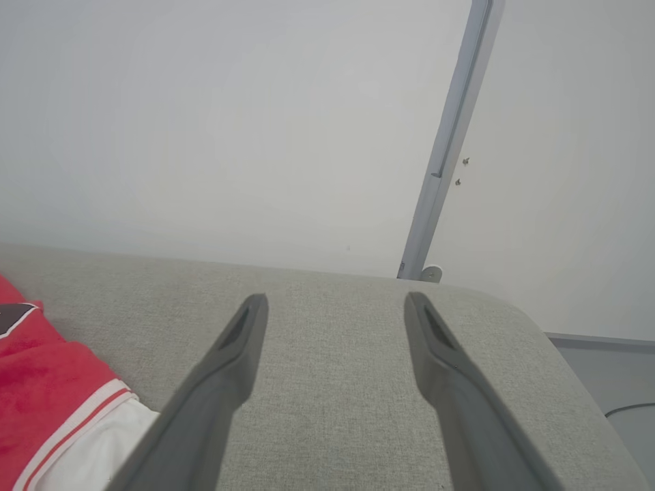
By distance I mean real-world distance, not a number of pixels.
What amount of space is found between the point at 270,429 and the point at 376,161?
0.413 metres

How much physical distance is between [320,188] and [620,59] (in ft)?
1.658

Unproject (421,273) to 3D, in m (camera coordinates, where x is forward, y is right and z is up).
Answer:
(0.682, 0.189, -0.057)

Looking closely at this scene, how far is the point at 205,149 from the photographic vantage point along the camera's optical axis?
1.674ft

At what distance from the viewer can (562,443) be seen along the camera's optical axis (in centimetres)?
27.4

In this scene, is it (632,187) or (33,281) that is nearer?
(33,281)

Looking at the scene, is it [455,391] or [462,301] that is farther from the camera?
[462,301]

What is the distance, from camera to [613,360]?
86.3 cm

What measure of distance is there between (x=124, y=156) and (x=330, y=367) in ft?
1.462

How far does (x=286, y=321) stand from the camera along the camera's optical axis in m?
0.349

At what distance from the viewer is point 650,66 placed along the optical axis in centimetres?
50.3

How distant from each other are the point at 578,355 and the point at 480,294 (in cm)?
63.0

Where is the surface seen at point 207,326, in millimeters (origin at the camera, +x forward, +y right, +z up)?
(329, -117, -79)

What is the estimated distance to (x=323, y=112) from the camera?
0.495 metres

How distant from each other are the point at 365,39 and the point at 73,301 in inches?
18.37

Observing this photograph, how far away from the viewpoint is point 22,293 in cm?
33.6

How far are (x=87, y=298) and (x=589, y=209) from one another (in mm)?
810

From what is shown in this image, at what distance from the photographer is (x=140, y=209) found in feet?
1.809

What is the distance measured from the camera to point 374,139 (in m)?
0.518

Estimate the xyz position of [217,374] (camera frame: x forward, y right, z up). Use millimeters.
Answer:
(77, -25, -30)

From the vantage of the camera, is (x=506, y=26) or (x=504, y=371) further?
(x=506, y=26)

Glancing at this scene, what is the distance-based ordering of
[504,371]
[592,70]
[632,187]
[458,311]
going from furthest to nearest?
[632,187], [592,70], [458,311], [504,371]

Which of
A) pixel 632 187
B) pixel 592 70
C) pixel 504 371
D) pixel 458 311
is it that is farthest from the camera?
pixel 632 187
